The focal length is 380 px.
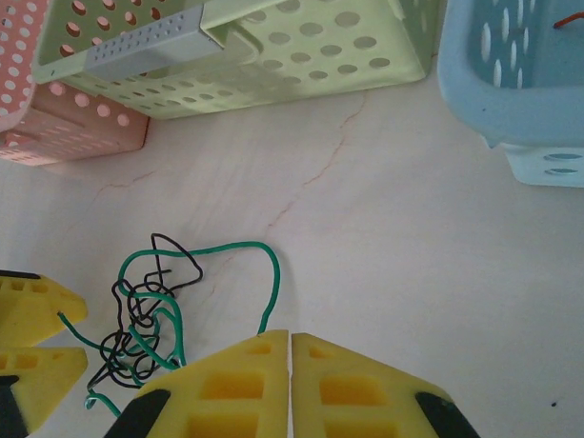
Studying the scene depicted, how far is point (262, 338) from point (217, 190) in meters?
0.152

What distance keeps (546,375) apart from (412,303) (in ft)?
0.157

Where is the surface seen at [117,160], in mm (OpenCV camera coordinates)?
(-140, -47, 298)

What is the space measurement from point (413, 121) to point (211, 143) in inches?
5.05

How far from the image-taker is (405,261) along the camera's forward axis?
0.510 ft

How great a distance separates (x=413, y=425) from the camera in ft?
0.184

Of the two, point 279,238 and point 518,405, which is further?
point 279,238

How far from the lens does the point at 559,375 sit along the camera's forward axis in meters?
0.121

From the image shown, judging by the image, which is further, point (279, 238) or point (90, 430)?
point (90, 430)

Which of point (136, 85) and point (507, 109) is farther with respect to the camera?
point (136, 85)

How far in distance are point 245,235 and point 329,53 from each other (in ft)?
0.339

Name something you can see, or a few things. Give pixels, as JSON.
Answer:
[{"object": "red cable", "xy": [579, 15]}, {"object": "green strand", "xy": [277, 274]}]

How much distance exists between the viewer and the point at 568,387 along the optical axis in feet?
0.390

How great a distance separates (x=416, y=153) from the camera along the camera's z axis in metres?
0.162

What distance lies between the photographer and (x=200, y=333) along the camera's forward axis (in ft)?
0.690

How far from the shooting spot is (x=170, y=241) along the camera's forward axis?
234 mm

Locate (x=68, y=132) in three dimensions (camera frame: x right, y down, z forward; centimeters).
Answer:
(-15.0, -5.8, 24.7)

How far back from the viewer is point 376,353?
15.4cm
